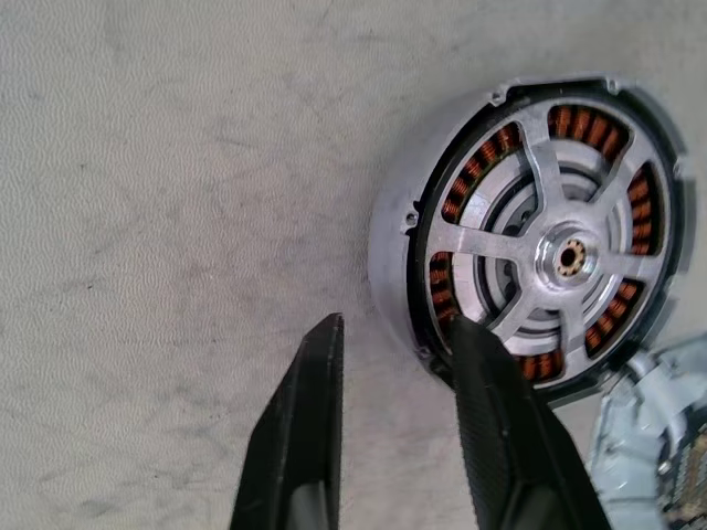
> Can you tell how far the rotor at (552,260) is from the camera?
Its depth is about 0.110 meters.
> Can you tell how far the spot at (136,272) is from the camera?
Its depth is about 0.115 meters.
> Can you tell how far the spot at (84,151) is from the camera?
Its depth is about 0.105 meters.
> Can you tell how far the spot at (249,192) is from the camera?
Its depth is about 0.120 meters.
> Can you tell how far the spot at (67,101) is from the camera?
Its depth is about 0.102 meters.
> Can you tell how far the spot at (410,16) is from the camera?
Its depth is about 0.123 meters.
